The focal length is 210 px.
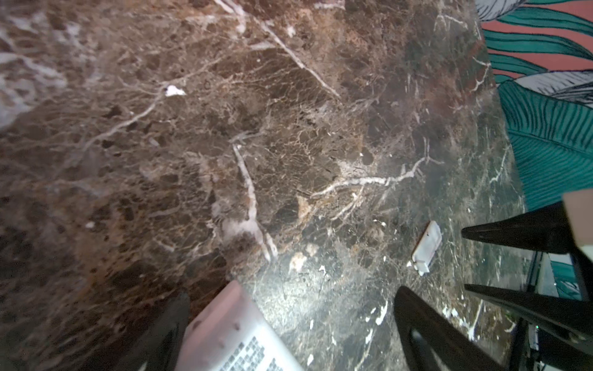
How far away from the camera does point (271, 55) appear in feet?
0.49

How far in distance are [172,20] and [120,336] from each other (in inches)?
5.87

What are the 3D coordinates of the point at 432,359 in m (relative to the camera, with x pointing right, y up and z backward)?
(0.054, -0.064, -0.079)

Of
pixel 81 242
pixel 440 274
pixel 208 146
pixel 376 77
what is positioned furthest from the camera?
pixel 440 274

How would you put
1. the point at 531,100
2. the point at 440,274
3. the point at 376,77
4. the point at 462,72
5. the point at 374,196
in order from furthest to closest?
the point at 531,100, the point at 462,72, the point at 440,274, the point at 376,77, the point at 374,196

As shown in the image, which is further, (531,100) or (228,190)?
(531,100)

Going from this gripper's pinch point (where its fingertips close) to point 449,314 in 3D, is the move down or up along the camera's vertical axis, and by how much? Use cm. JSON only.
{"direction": "down", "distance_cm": 9.8}

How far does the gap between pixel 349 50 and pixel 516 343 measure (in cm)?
50.4

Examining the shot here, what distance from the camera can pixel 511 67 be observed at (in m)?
0.48

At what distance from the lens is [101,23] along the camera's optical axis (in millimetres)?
98

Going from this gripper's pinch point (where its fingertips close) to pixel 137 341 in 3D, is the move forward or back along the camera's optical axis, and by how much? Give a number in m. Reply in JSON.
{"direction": "back", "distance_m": 0.030}

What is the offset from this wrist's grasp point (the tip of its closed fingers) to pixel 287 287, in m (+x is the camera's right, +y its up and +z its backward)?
(-0.001, -0.015, -0.041)

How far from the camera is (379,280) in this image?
7.28 inches

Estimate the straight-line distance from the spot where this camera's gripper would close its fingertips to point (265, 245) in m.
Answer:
0.04

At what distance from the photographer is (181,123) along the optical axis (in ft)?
0.37

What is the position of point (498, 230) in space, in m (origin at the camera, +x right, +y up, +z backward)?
(0.191, -0.044, -0.190)

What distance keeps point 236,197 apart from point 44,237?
78 mm

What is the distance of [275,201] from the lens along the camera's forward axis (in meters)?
0.14

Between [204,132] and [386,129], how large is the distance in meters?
0.18

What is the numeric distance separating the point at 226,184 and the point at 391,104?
0.645 ft

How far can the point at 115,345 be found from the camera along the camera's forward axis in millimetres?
63

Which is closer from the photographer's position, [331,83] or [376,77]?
[331,83]

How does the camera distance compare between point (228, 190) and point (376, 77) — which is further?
point (376, 77)

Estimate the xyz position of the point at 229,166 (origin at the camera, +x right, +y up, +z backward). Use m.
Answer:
(-0.036, 0.007, -0.124)

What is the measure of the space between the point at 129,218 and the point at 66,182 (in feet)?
0.09

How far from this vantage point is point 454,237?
0.27 m

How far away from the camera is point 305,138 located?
157 millimetres
